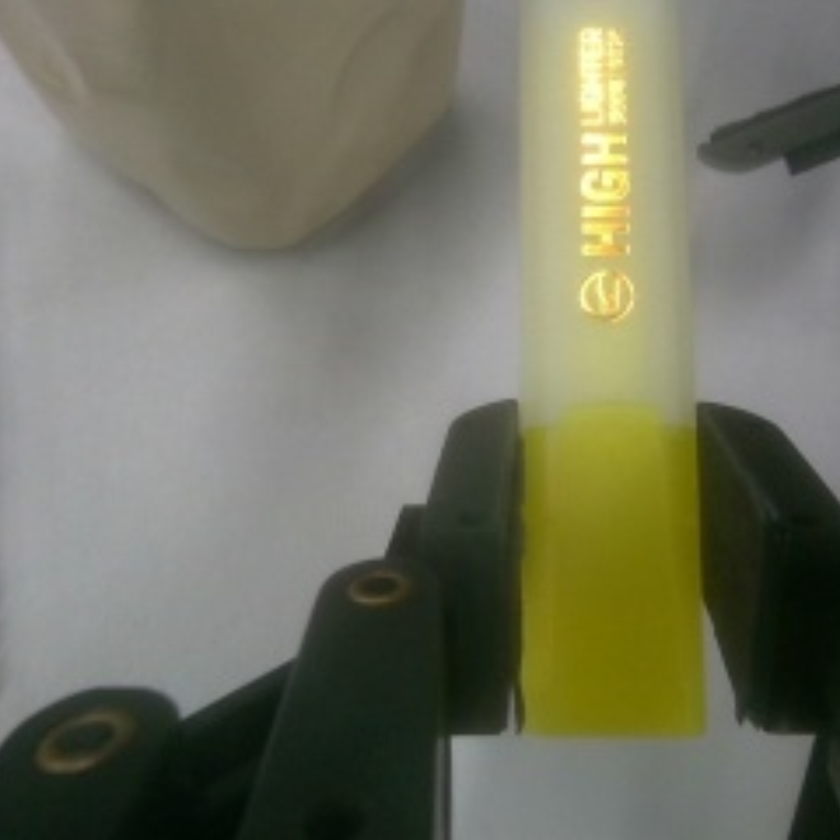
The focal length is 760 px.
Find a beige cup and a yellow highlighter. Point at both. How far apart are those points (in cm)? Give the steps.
Beige cup: pixel (253, 103), depth ≈ 13.3 cm
Yellow highlighter: pixel (610, 568), depth ≈ 8.8 cm
Gap across the image ≈ 9.4 cm
Depth gap = 13.3 - 8.8 = 4.5 cm
Total distance = sqrt(gap across the image^2 + depth gap^2) = sqrt(9.4^2 + 4.5^2) = 10.4 cm
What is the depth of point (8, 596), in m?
0.150
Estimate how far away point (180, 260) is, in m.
0.180
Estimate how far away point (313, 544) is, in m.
0.163
